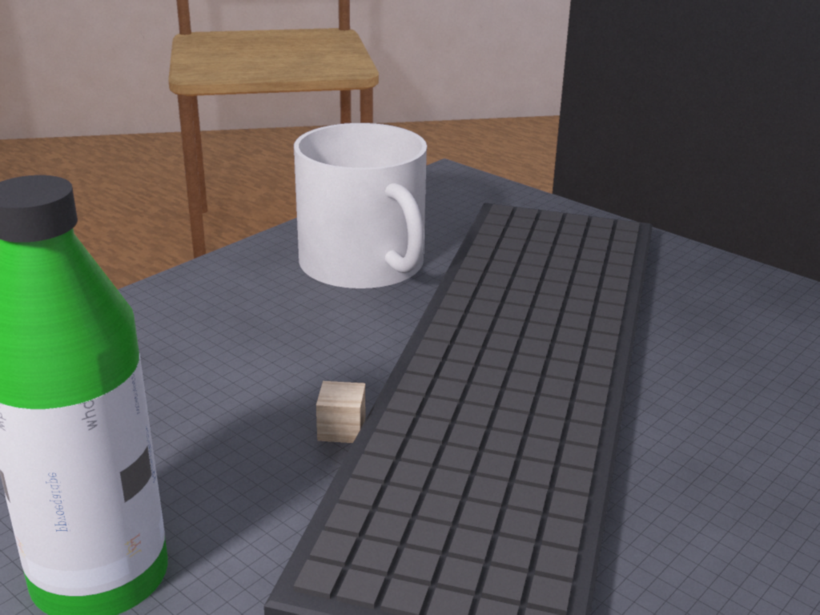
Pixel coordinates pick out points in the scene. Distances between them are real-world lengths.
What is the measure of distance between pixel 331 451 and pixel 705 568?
0.19 meters

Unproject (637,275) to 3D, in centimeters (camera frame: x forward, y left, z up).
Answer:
(66.5, -15.3, 2.2)

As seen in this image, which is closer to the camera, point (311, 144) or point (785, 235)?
point (311, 144)

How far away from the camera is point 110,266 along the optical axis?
7.509ft

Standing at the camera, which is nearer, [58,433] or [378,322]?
[58,433]

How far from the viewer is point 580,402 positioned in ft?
1.74

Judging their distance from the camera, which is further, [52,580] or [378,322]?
[378,322]

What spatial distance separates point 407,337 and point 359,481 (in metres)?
0.16

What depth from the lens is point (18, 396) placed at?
35.7 cm

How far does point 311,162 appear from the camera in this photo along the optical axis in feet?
2.10

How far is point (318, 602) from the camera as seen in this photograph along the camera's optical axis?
40.5cm

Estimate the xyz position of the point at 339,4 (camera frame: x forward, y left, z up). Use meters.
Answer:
(2.365, 0.168, 0.728)

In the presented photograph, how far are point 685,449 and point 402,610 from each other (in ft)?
0.65

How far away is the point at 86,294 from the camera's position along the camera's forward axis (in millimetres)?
358

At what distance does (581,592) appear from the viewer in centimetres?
41.2

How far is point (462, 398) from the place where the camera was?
535 millimetres

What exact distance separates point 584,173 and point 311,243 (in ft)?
1.50

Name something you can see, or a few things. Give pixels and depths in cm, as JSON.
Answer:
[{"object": "bottle", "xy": [72, 415], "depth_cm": 36.3}, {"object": "block", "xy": [340, 411], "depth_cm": 51.2}]
